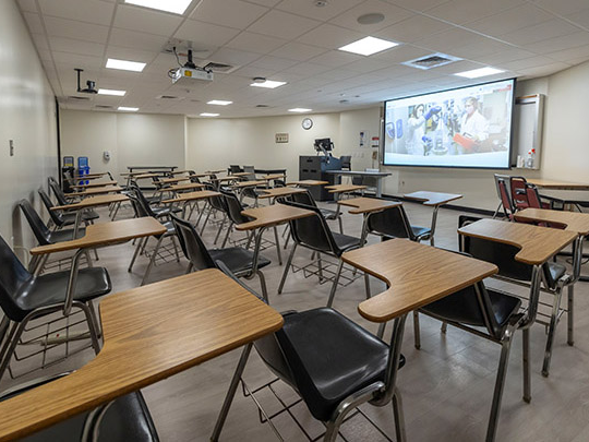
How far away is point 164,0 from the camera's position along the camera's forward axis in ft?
10.5

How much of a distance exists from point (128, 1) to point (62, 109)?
353 inches

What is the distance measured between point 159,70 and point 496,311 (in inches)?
231

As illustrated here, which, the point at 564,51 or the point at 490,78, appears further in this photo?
the point at 490,78

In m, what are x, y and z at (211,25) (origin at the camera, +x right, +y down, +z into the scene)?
(-0.94, -2.17, 3.77)

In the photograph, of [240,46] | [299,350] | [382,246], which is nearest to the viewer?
[299,350]

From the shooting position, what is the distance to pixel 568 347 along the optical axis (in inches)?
93.4

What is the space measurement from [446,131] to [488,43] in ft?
10.6

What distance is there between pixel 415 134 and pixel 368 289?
6541 millimetres

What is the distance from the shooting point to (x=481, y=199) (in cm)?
761

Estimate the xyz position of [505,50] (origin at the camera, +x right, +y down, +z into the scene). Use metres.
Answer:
(2.84, -2.31, 4.95)

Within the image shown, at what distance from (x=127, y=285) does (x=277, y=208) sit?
65.7 inches

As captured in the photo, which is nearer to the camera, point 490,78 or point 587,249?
point 587,249

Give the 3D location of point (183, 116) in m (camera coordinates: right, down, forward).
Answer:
(-3.96, -3.71, 11.95)

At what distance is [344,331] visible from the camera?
5.01 ft

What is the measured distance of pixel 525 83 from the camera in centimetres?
690

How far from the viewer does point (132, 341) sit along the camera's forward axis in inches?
33.6

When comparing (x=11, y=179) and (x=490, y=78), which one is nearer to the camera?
(x=11, y=179)

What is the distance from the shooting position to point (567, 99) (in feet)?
19.8

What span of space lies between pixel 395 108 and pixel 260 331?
893 cm

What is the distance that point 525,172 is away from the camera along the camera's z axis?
6.96m

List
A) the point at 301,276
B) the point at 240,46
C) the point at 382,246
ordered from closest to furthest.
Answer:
the point at 382,246, the point at 301,276, the point at 240,46

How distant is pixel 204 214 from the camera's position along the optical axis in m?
7.09
